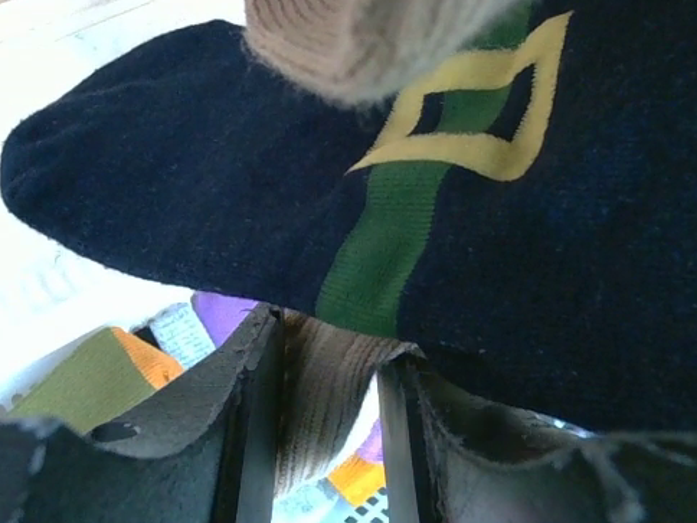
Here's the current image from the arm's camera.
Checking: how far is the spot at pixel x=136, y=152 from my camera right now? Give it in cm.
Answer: 14
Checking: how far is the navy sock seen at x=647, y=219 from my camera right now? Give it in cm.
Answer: 9
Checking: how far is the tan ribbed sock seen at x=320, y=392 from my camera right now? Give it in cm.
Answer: 12
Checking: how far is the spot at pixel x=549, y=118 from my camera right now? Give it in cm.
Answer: 10
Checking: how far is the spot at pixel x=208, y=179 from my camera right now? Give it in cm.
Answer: 13
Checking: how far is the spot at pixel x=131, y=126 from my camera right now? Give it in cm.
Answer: 15
